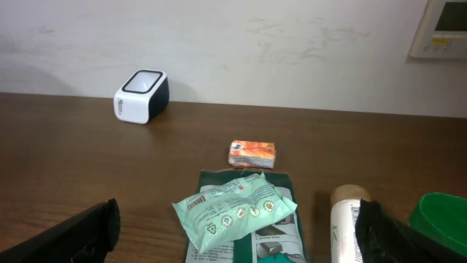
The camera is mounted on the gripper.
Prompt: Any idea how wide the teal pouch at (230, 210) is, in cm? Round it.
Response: Approx. 7 centimetres

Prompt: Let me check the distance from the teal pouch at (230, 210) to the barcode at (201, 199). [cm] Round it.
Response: Approx. 4 centimetres

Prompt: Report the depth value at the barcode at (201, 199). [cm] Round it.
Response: Approx. 28 centimetres

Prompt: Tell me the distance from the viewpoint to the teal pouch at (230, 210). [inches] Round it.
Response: Approx. 10 inches

